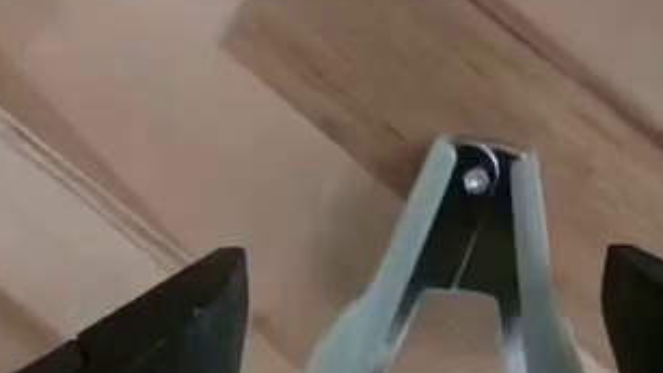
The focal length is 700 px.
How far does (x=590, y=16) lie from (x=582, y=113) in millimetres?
16

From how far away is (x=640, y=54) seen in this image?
10.6 centimetres

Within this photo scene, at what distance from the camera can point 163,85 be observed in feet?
0.429

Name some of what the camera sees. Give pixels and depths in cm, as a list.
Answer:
- grey metal staple remover [478,244]: 11.7 cm

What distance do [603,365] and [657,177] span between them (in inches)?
1.55

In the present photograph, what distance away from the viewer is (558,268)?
0.124 metres

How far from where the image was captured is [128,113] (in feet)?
0.443

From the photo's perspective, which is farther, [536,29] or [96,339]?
[536,29]

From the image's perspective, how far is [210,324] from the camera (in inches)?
3.48

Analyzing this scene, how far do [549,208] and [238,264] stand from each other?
5.4cm

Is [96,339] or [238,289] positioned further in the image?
[238,289]

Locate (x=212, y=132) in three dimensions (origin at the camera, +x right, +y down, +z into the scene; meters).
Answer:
(-0.022, -0.010, 0.132)

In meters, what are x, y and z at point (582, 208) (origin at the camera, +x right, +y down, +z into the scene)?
(0.043, 0.004, 0.118)

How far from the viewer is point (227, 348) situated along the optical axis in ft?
0.317

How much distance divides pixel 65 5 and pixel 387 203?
69 millimetres

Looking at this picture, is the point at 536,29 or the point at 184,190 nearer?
the point at 536,29

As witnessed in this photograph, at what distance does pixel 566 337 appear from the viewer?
119 mm

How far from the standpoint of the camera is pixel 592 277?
0.123 meters
